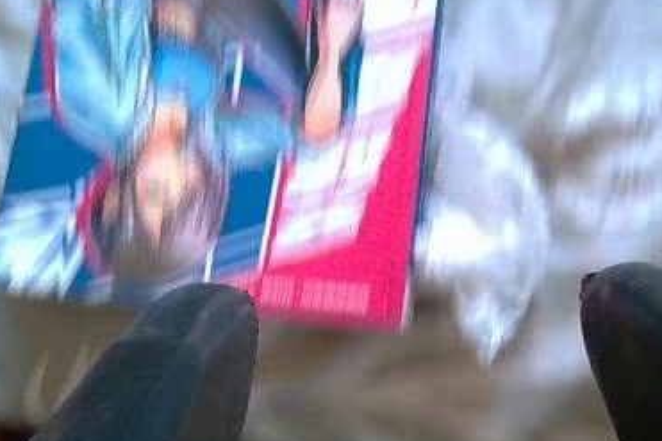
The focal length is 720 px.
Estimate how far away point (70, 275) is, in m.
0.272
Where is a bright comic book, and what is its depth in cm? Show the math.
Pixel: (223, 116)
Endpoints: (36, 45), (431, 85)
Apparent size = sqrt((431 - 36)^2 + (85 - 45)^2) = 397 px
Physical size: about 15.7 cm
Distance = focal length * physical size / apparent size = 720 * 15.7 / 397 = 28.5 cm
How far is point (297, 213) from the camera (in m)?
0.267
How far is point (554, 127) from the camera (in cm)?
28.0
